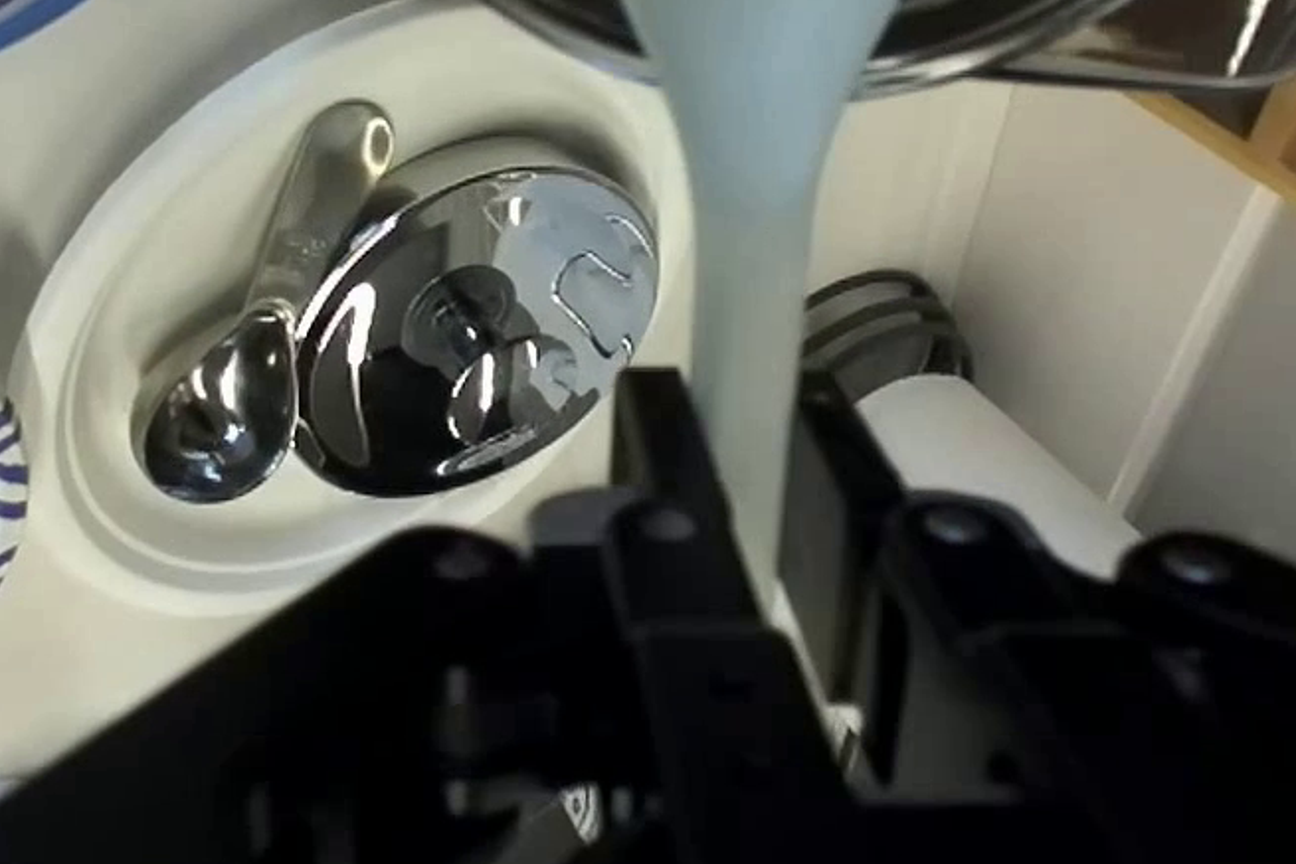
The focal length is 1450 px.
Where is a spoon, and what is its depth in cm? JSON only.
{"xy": [212, 430], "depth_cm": 39.0}
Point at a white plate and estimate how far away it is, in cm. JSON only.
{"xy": [151, 271], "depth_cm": 37.3}
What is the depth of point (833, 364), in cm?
55.5
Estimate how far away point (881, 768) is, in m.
0.130
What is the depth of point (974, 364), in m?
0.633
